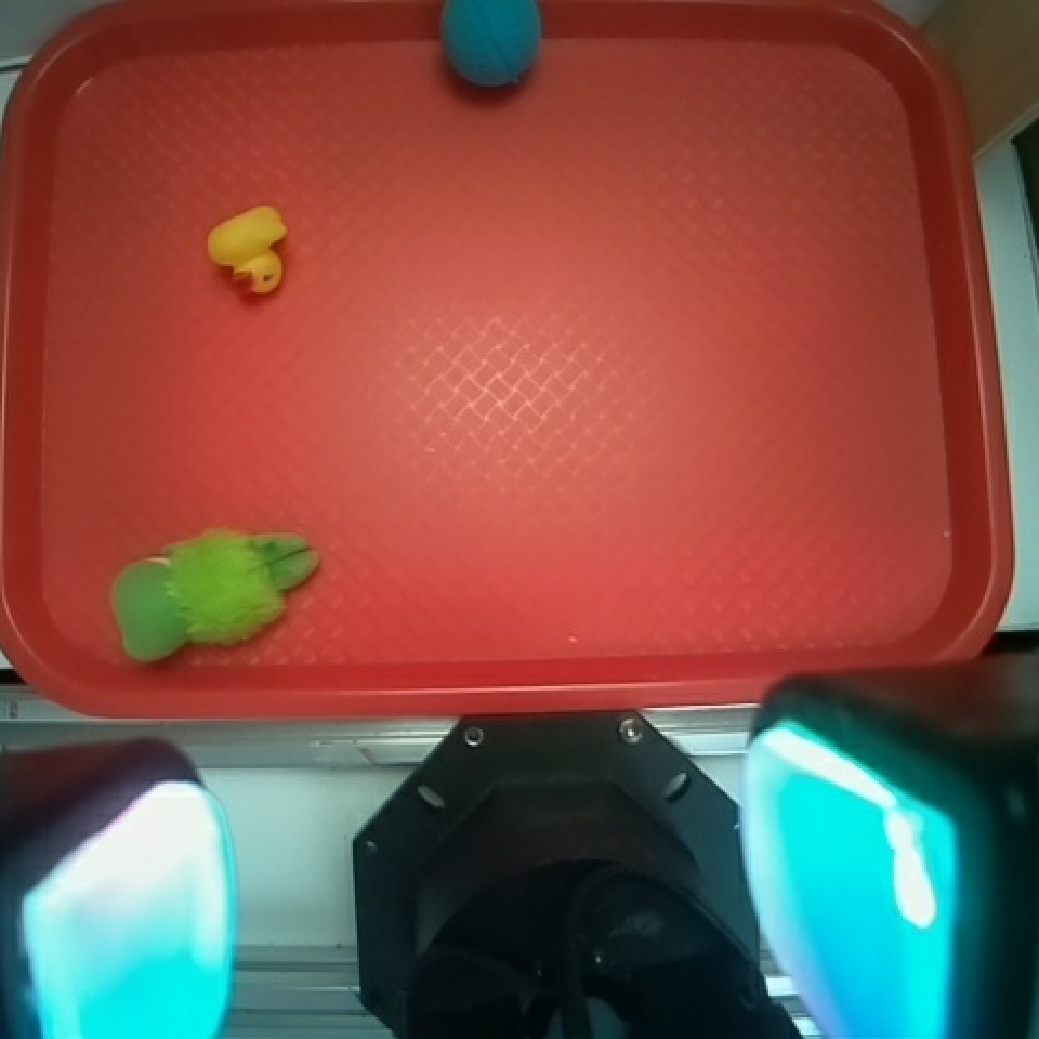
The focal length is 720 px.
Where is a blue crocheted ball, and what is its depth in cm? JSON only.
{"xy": [490, 37], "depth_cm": 27.9}
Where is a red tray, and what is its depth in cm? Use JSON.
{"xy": [702, 433], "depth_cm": 29.3}
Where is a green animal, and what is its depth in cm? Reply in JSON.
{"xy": [208, 592], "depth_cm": 25.5}
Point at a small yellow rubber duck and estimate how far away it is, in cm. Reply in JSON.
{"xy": [247, 247], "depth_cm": 28.0}
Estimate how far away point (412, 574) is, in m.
0.285
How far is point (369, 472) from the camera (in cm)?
28.8
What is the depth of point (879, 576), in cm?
28.9
